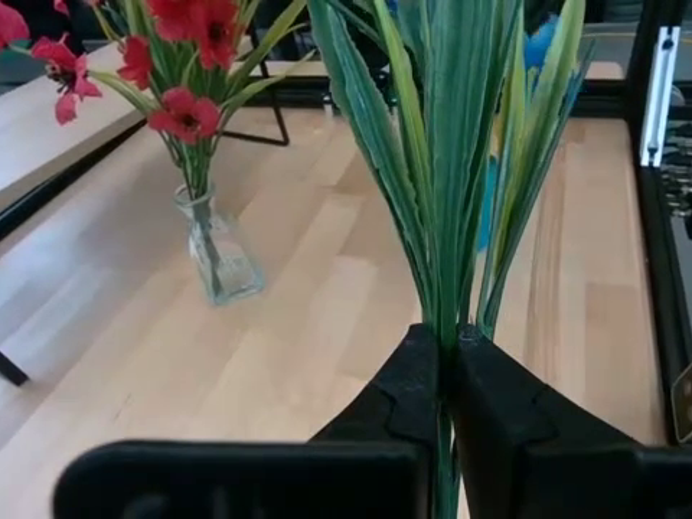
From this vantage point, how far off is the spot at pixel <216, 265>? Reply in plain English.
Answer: It's about 43.2 cm away.
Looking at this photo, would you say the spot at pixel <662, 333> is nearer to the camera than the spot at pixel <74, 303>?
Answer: Yes.
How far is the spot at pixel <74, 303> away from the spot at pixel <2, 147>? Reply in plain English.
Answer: approx 15.8 cm
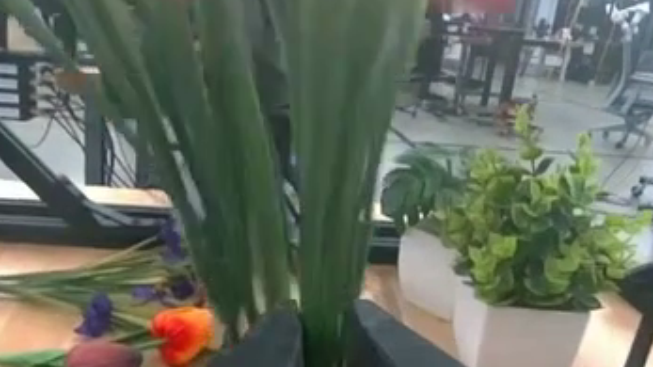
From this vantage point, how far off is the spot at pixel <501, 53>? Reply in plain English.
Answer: It's about 440.7 cm away.
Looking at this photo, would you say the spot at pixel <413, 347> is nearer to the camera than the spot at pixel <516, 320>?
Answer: Yes.
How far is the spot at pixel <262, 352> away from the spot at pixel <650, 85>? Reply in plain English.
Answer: approx 457.2 cm
